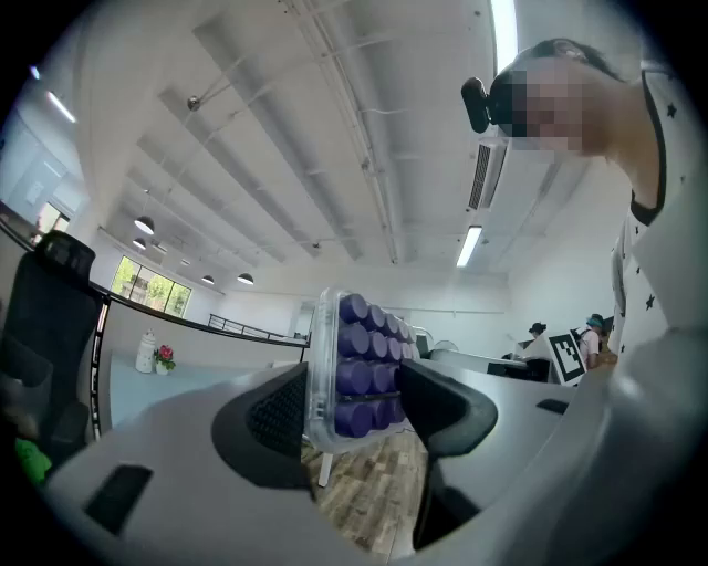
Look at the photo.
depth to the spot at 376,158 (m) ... 1.90
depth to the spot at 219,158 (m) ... 2.13
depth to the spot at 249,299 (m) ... 5.75
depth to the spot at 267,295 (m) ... 5.51
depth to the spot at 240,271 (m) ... 6.35
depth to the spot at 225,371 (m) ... 0.86
